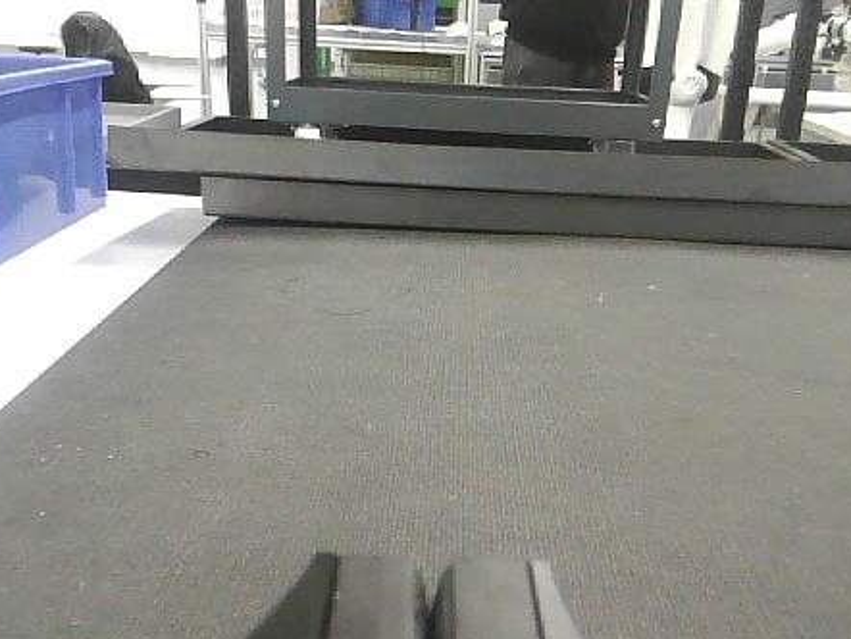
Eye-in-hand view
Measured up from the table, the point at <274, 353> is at 0.0 centimetres.
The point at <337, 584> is 15.5 centimetres above the table.
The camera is 21.5 centimetres above the table.
